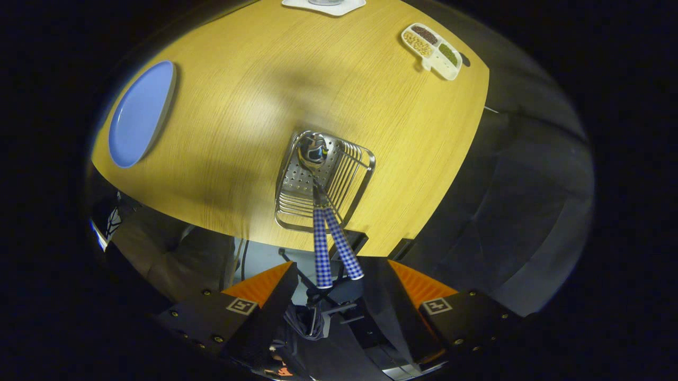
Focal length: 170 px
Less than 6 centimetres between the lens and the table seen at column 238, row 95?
no
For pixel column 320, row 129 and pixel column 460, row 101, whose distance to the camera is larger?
pixel column 460, row 101
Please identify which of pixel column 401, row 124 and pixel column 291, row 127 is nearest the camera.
pixel column 291, row 127
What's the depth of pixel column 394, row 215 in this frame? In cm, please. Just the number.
35.0
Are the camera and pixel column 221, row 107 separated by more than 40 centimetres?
no
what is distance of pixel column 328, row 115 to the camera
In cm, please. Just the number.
21.5
